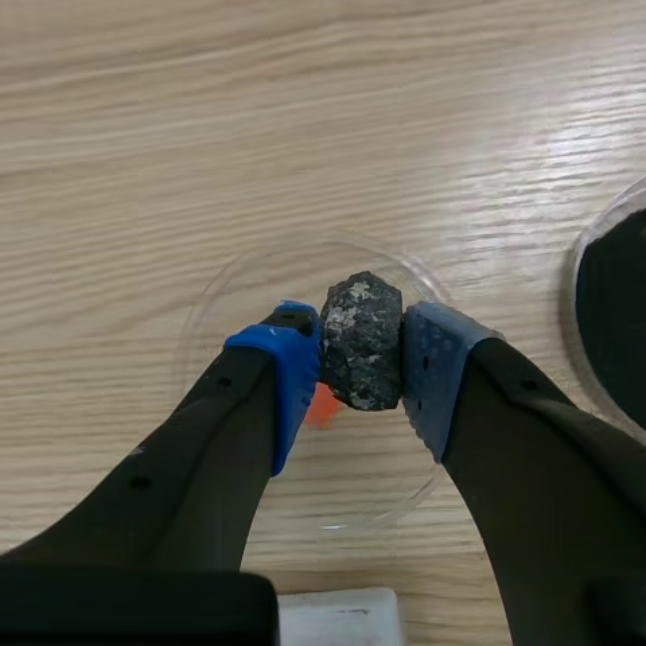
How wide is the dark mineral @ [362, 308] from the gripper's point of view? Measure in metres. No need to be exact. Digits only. 0.02
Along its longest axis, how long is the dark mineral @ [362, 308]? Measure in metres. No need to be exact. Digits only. 0.04
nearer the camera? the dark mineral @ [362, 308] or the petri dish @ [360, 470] dark mineral
